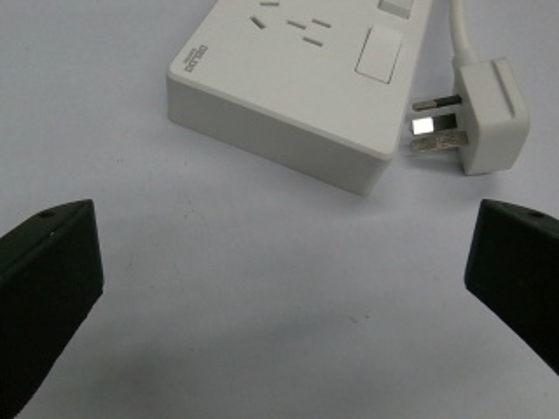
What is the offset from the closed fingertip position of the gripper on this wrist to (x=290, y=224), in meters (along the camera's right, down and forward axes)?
(0.000, 0.003, 0.026)

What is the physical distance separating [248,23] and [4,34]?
10.7 cm

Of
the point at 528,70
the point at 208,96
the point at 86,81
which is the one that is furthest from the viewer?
the point at 528,70

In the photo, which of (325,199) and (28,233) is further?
(325,199)

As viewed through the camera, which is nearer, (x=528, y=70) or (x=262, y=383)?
(x=262, y=383)

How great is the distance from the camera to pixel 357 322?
0.125 m

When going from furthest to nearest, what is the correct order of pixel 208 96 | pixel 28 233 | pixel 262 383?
pixel 208 96 → pixel 262 383 → pixel 28 233

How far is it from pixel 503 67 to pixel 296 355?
0.415ft

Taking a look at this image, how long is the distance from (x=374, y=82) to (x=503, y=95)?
0.147ft

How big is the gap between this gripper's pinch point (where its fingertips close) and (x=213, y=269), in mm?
34

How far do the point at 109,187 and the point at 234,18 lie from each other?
0.270 feet

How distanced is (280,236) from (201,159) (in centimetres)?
4.2

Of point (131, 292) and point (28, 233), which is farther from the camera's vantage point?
point (131, 292)

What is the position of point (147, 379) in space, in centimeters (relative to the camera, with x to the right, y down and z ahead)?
(-3.8, 4.9, 10.6)

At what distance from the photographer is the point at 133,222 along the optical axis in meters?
0.127

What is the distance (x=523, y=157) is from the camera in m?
0.174

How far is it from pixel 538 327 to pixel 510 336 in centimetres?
6.5

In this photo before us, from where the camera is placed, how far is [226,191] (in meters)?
0.140

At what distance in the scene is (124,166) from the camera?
0.137 meters

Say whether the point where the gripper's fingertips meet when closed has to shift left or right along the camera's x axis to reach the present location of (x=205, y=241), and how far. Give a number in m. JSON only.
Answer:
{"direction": "left", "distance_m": 0.029}

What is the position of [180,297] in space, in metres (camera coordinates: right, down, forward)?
(-0.031, 0.028, 0.118)

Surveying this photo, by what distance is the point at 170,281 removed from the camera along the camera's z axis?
120 mm

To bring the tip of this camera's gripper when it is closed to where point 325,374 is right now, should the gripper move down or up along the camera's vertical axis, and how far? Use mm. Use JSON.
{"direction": "down", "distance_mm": 48}

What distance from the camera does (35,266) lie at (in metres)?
0.065

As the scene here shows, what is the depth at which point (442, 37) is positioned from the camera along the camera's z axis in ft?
0.669

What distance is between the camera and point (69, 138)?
0.453 ft

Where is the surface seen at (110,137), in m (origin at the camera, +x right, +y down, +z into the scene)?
(-0.065, -0.028, 0.142)
